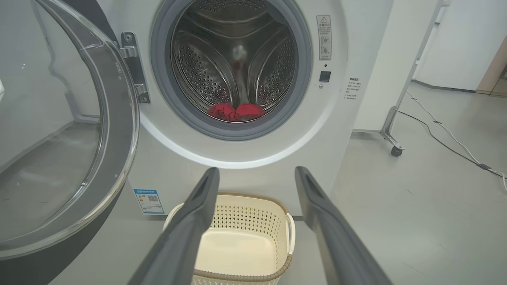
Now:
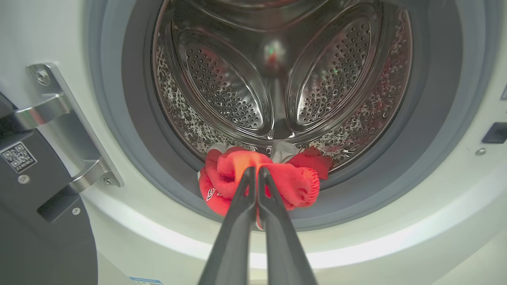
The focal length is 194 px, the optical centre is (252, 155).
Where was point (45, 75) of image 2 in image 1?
[130, 37]
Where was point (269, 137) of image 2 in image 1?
hidden
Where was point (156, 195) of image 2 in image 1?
[167, 112]
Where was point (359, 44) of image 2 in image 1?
[291, 51]
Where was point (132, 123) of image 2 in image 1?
[164, 65]
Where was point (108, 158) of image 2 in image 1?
[147, 85]
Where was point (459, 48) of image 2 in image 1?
[295, 38]
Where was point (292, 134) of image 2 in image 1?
hidden
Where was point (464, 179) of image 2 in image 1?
[319, 102]
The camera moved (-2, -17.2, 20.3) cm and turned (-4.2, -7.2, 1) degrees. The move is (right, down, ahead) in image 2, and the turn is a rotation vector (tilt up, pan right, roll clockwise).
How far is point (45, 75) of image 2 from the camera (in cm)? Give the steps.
Match in image 1: (130, 37)
Lens distortion: too large to triangulate
Estimated depth: about 14.1 cm
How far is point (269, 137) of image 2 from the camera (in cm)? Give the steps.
Match in image 1: hidden, so can't triangulate
Estimated depth: about 56.3 cm
